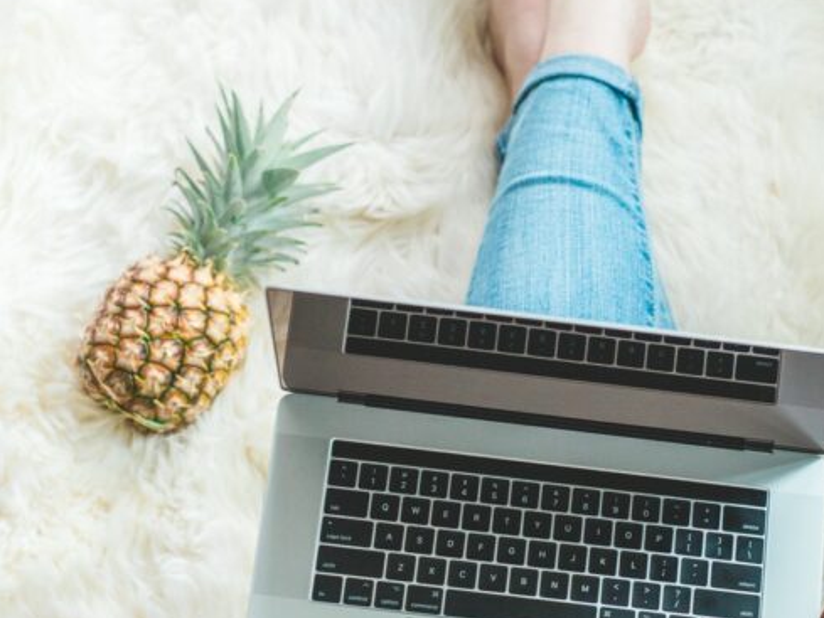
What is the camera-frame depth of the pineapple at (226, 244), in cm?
106.9
